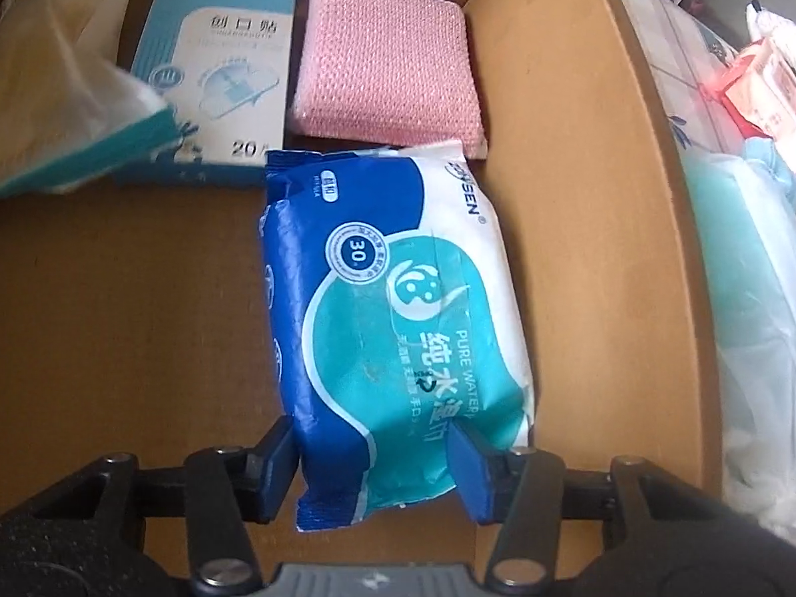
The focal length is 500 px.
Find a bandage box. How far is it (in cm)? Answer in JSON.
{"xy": [215, 44], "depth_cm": 18.6}
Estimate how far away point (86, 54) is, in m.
0.154
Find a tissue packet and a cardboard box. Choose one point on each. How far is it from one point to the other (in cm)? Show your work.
Tissue packet: at (389, 291), depth ~ 15.5 cm
Cardboard box: at (22, 339), depth ~ 16.5 cm
Offset in the image plane ~ 14.8 cm
Depth offset = 16.5 - 15.5 = 1.0 cm
Straight-line distance = sqrt(offset in the image plane**2 + depth offset**2) = sqrt(14.8**2 + 1.0**2) = 14.8 cm
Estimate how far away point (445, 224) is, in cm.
16.7
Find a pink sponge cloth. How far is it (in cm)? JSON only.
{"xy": [386, 71], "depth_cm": 19.6}
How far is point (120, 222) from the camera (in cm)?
18.7
